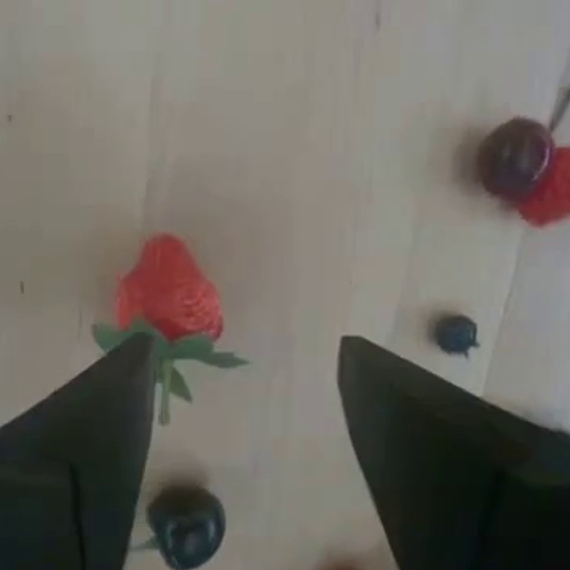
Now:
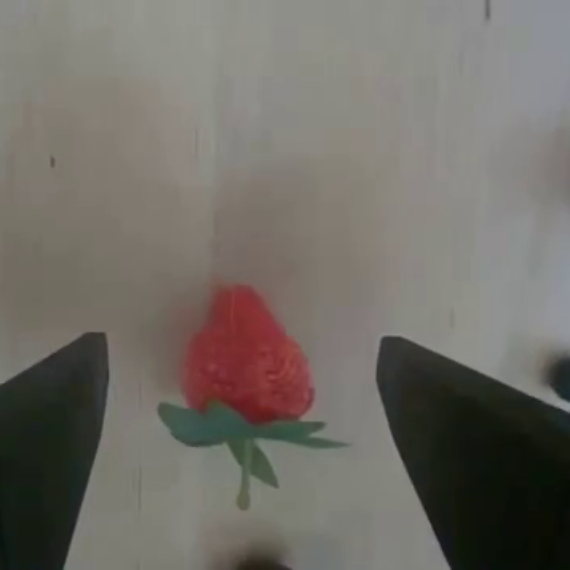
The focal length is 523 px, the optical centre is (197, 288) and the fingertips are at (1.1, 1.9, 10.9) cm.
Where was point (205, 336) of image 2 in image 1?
[134, 274]
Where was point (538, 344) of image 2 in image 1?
[422, 304]
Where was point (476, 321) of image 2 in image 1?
[368, 283]
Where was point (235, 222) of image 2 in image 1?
[169, 190]
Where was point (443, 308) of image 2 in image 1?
[342, 271]
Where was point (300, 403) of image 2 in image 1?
[211, 326]
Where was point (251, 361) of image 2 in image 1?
[171, 292]
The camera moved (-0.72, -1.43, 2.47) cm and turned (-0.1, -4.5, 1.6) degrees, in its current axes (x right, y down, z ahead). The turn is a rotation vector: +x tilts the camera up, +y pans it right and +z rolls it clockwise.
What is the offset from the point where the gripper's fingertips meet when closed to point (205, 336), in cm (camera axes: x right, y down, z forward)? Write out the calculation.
Match in image 1: (134, 274)
Lens distortion: small
Corrected for the turn = (134, 274) rotated by (0.1, 4.5, -1.6) degrees = (175, 274)
Parallax in y = 274 − 336 = -62 px
Pixels from centre = 274 − 288 = -14 px
Depth = (focal length × move down − pixels from centre × move ahead) / parallax = (523 × (-1.43) − (-14) × 2.47) / (-62) = (-747.89 − (-34.58)) / (-62) = -713.31 / (-62) = 11.5 cm
Right of the camera = (x − centre x) × depth / focal length = (205 − 197) × 11.5 / 523 = 0.2 cm
Down from the camera = (y − centre y) × depth / focal length = (336 − 288) × 11.5 / 523 = 1.1 cm
From the fingertips = (right, down, depth) − fingertips = (0.2, 1.1, 11.5) − (1.1, 1.9, 10.9) = (-0.9, -0.8, 0.6) cm
Would the fingertips close on that exact spot? maybe
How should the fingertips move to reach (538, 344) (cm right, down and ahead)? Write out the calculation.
Match in image 1: (422, 304)
Lens distortion: small
Corrected for the turn = (422, 304) rotated by (0.1, 4.5, -1.6) degrees = (473, 297)
Parallax in x = 473 − 538 = -65 px
Pixels from centre = 473 − 197 = 276 px
Depth = (focal length × move right − pixels from centre × move ahead) / parallax = (523 × (-0.72) − 276 × 2.47) / (-65) = (-376.56 − 681.72) / (-65) = -1058.28 / (-65) = 16.3 cm
Right of the camera ≈ 10.8 cm
Down from the camera ≈ 1.7 cm
From the fingertips = (right, down, depth) − fingertips = (10.8, 1.7, 16.3) − (1.1, 1.9, 10.9) = (9.7, -0.2, 5.4) cm
Would the fingertips close on that exact spot? no
